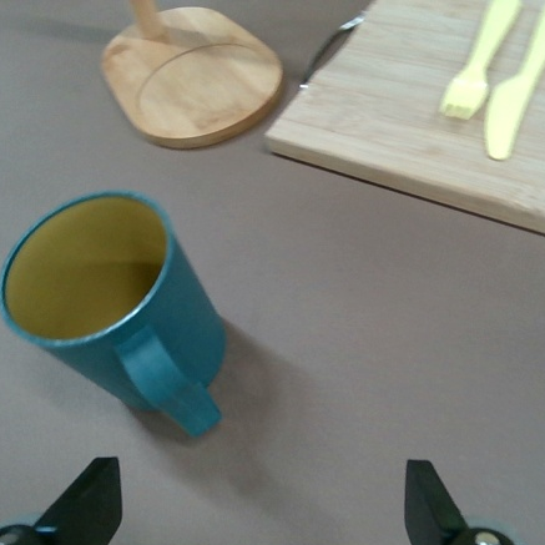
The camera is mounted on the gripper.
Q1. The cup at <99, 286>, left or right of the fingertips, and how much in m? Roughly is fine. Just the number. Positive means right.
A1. -0.10

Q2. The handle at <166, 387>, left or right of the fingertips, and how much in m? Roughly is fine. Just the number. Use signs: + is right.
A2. -0.04

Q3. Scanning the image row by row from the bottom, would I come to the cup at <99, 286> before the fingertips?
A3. no

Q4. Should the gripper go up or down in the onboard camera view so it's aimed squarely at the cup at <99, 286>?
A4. up

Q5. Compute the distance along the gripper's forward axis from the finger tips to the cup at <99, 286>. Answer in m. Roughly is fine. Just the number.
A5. 0.11

